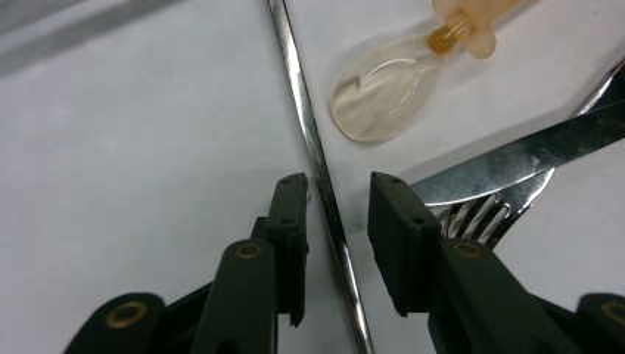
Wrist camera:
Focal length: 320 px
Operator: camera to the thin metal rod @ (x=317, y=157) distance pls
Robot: 11.3 cm
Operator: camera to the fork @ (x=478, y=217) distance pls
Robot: 11.5 cm
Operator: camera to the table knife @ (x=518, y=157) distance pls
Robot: 11.0 cm
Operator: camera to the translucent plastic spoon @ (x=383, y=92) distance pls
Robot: 11.5 cm
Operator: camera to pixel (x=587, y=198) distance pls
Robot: 12.1 cm
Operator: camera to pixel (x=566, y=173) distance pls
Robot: 12.1 cm
